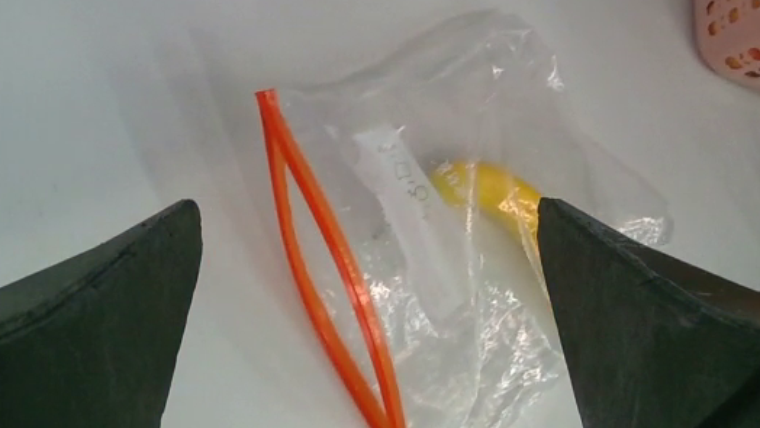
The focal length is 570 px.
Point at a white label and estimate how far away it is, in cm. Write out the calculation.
Pixel: (425, 227)
Edge pixels: (375, 128), (459, 305)
Size in pixels = √((459 - 375)² + (305 - 128)²) = 196 px
Actual size ≈ 11.5 cm
Distance = focal length × actual size / size in pixels = 570 × 11.5 / 196 = 33.4 cm
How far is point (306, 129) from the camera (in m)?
0.38
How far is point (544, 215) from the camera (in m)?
0.14
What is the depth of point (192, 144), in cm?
35.6
